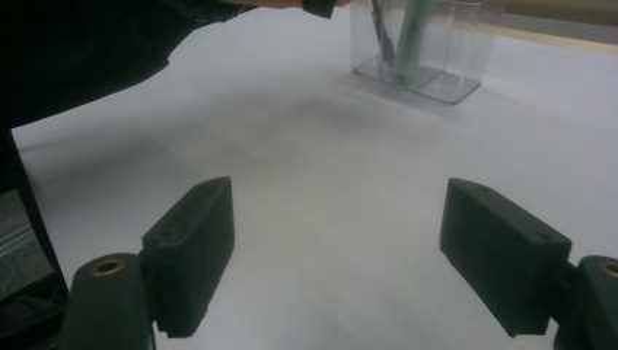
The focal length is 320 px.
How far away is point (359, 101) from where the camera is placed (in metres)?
0.313

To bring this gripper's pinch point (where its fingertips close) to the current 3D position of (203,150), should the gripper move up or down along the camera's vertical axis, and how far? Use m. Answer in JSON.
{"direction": "up", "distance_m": 0.027}

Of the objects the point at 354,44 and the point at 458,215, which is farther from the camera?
the point at 354,44

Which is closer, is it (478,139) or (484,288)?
(484,288)

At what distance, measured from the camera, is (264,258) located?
188 mm

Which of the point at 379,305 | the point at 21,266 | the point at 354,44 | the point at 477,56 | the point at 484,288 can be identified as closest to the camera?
the point at 484,288

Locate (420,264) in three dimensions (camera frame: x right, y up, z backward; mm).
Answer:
(62, -50, -176)

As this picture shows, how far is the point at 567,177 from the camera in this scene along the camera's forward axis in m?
0.214

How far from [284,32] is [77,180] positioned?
34.9 cm

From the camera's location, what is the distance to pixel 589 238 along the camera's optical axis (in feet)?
0.585

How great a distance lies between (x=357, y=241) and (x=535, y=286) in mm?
124

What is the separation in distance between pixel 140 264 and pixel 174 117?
28.9 centimetres

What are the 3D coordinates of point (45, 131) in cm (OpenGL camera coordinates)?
(-27.0, 4.4, -32.4)

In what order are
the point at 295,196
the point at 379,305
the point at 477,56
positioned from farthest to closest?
the point at 477,56, the point at 295,196, the point at 379,305

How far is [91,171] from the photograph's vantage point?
10.53 inches

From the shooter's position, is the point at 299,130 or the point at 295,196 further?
the point at 299,130

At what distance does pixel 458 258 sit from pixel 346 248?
97mm

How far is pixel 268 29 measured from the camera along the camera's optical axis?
0.498m

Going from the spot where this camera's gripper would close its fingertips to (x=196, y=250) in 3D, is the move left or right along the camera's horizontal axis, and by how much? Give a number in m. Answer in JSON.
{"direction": "left", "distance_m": 0.034}

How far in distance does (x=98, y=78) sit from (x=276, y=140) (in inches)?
5.77

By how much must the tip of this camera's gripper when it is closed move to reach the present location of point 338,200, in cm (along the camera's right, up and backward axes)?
(1.2, -1.1, -10.5)

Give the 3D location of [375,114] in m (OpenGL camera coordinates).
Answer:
(0.062, 0.056, -0.293)

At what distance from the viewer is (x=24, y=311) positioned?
0.179m

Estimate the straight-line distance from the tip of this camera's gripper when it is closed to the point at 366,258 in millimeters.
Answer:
85

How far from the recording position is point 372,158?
24.8 cm

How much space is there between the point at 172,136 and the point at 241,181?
10.2cm

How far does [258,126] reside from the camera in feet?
0.968
